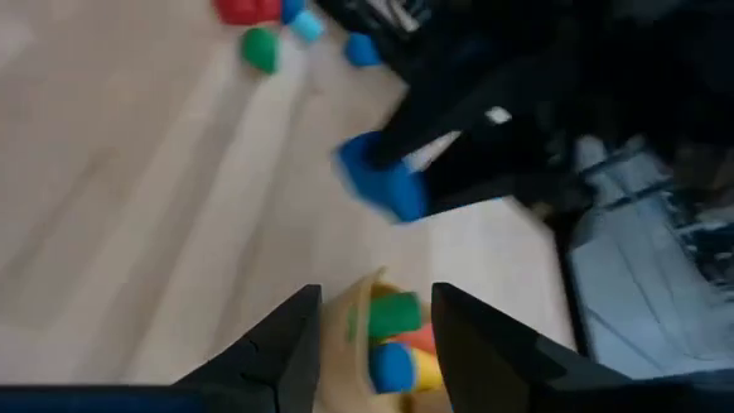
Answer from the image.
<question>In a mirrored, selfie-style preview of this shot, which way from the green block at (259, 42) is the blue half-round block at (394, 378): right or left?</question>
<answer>Left.</answer>
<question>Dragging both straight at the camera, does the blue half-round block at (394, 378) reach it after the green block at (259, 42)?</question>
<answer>No.</answer>
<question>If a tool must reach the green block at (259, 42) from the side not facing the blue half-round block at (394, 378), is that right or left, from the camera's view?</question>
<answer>Left.</answer>
